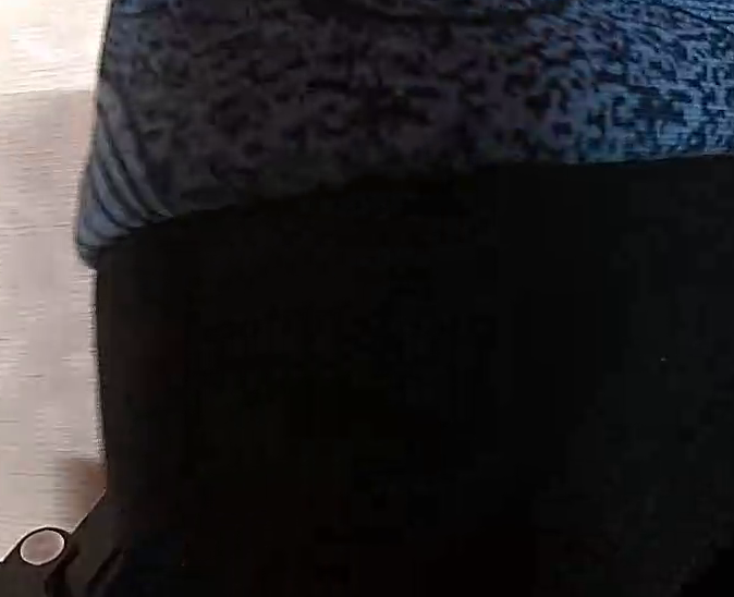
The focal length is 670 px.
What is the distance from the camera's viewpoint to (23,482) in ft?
0.352

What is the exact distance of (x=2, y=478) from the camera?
0.348 feet

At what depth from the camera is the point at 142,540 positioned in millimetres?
84

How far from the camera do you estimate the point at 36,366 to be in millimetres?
106

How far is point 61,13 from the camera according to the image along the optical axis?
0.103m

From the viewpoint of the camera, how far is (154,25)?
0.081m

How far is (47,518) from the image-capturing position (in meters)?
0.109

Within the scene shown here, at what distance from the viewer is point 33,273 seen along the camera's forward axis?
10.3cm

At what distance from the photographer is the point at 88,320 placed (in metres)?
0.108
